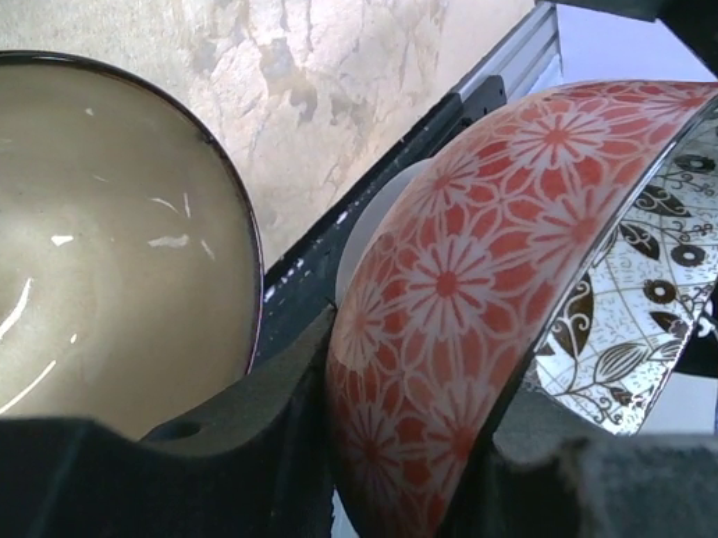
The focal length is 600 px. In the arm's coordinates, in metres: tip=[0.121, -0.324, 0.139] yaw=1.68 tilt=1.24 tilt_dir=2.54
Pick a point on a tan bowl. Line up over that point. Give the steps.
Tan bowl: at (46, 260)
Spot straight below the gripper: (131, 280)
Offset right in the image: about -0.017 m
Offset up in the image: about 0.007 m
Image right, in the arm's axes = (cos(yaw), sin(yaw)) = (cos(1.68), sin(1.68)) = (-0.109, 0.994)
Image up, in the arm's axes = (-sin(yaw), cos(yaw)) = (-0.994, -0.109)
Move = offset right * image right + offset up * image up = -0.017 * (-0.109, 0.994) + 0.007 * (-0.994, -0.109) = (-0.005, -0.018) m
Target = tip + move = (0.121, -0.324) + (-0.005, -0.018) = (0.116, -0.342) m
Length of the move = sqrt((-0.005)^2 + (-0.018)^2) = 0.019 m
Lined up to begin with (within 0.02 m)? 0.019 < 0.02, so yes
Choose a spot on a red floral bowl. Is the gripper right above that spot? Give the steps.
Red floral bowl: at (541, 260)
Spot straight below the gripper: (131, 280)
Offset right in the image: about -0.055 m (measured in the arm's xy plane; from this camera angle, the point appears right of the landing spot)
Offset up in the image: about 0.021 m
Image right, in the arm's axes = (cos(yaw), sin(yaw)) = (cos(1.68), sin(1.68)) = (-0.109, 0.994)
Image up, in the arm's axes = (-sin(yaw), cos(yaw)) = (-0.994, -0.109)
Move = offset right * image right + offset up * image up = -0.055 * (-0.109, 0.994) + 0.021 * (-0.994, -0.109) = (-0.015, -0.057) m
Target = tip + move = (0.121, -0.324) + (-0.015, -0.057) = (0.106, -0.381) m
Length of the move = sqrt((-0.015)^2 + (-0.057)^2) = 0.059 m
Lined up (within 0.02 m)? 0.059 >= 0.02, so no
